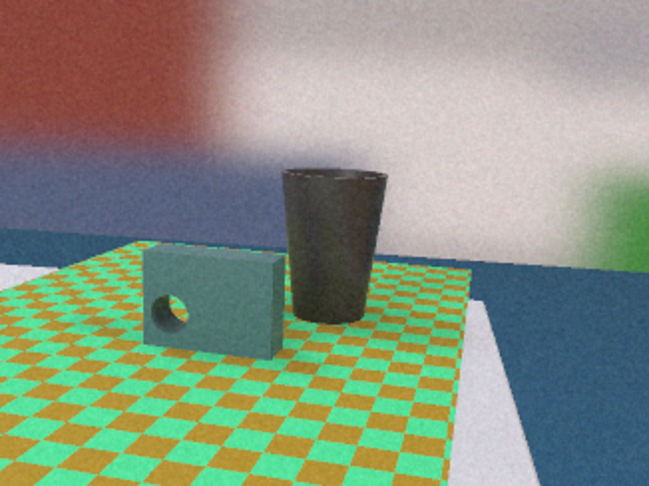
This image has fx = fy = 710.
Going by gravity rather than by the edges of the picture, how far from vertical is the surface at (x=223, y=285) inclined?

About 0°.

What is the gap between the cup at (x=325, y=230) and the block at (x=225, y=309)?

About 52 mm.

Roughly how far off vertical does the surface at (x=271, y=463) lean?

About 90°.

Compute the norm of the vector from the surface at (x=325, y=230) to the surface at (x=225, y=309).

About 98 mm.

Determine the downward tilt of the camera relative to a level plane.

About 11°.

